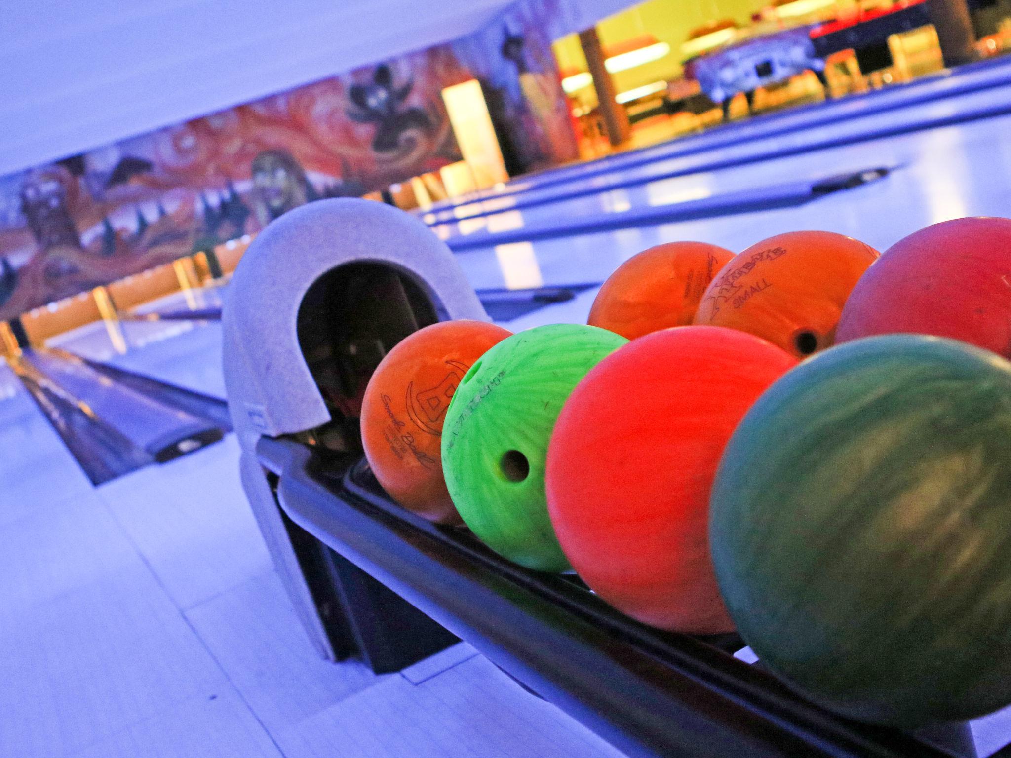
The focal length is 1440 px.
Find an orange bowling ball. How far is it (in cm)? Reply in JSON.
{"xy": [419, 411], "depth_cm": 143.1}
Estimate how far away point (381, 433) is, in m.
1.452
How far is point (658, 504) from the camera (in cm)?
107.8
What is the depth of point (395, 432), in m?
1.438
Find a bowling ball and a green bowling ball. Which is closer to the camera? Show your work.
Bowling ball: pixel (653, 469), depth ≈ 107.8 cm
Green bowling ball: pixel (515, 436), depth ≈ 123.8 cm
Compare the depths: 107.8 < 123.8
Answer: bowling ball
